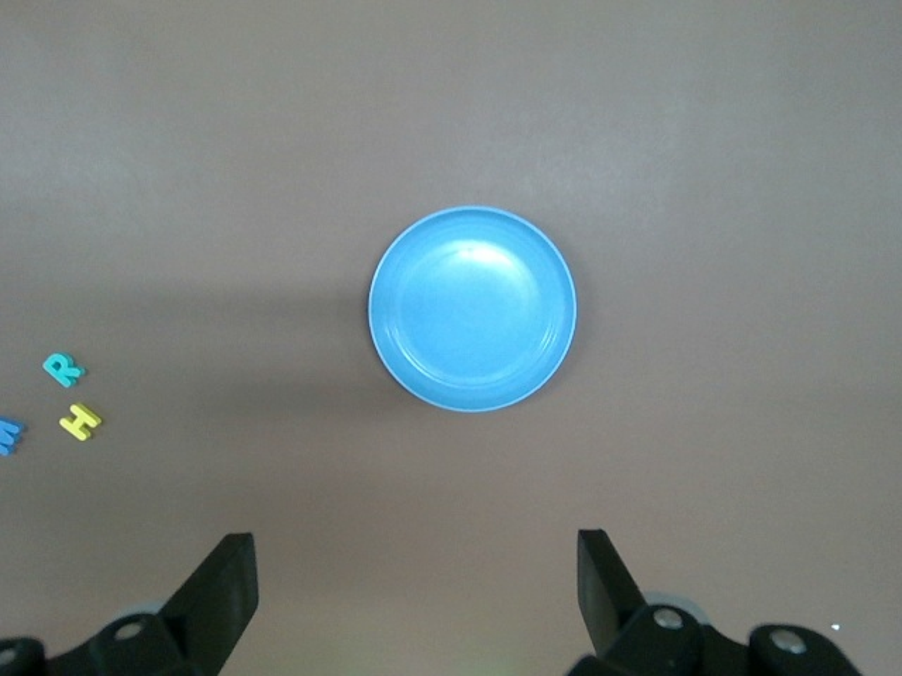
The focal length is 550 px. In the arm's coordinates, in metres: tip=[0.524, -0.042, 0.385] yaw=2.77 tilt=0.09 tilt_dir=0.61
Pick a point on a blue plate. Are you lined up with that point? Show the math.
Blue plate: pixel (471, 292)
Spot straight below the gripper: (459, 326)
Gap right in the picture ~ 0.013 m
Gap up in the picture ~ 0.034 m
Picture right, in the arm's axes = (cos(yaw), sin(yaw)) = (cos(2.77), sin(2.77)) = (-0.932, 0.363)
Picture up, in the arm's axes = (-sin(yaw), cos(yaw)) = (-0.363, -0.932)
Move = gap right * picture right + gap up * picture up = 0.013 * (-0.932, 0.363) + 0.034 * (-0.363, -0.932) = (-0.024, -0.027) m
Target = tip + move = (0.524, -0.042) + (-0.024, -0.027) = (0.500, -0.069) m
Distance to move = sqrt((-0.024)**2 + (-0.027)**2) = 0.036 m
Lined up (within 0.02 m)? 0.036 >= 0.02, so no
